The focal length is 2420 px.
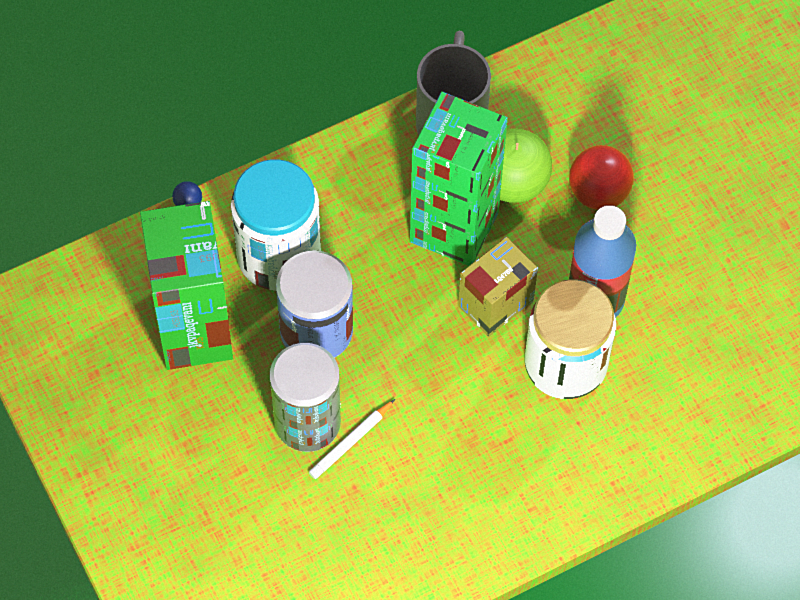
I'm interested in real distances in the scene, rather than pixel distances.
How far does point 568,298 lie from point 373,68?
137.6 centimetres

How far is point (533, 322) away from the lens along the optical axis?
2348 millimetres

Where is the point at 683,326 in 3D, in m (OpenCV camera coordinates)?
(0.288, 0.027, 2.455)

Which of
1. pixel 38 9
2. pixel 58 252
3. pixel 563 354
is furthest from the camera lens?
pixel 38 9

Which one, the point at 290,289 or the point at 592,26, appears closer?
the point at 290,289

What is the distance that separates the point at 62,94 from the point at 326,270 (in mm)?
1377

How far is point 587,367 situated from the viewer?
2.350m

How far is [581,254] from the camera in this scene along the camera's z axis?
235.2cm

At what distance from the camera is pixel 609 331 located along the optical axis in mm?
2328

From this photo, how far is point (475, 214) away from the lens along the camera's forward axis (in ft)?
7.801

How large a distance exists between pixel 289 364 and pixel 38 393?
284 millimetres

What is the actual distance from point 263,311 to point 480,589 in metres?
0.367

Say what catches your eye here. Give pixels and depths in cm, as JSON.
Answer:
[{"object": "can", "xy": [315, 301], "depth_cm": 234.2}]

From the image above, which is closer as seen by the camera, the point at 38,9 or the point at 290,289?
the point at 290,289

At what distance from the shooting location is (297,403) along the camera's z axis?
2285 millimetres

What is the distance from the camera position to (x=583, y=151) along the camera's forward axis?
2.484 metres

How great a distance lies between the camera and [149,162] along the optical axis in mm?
3583

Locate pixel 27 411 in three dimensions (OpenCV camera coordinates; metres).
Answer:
(-0.371, 0.111, 2.408)
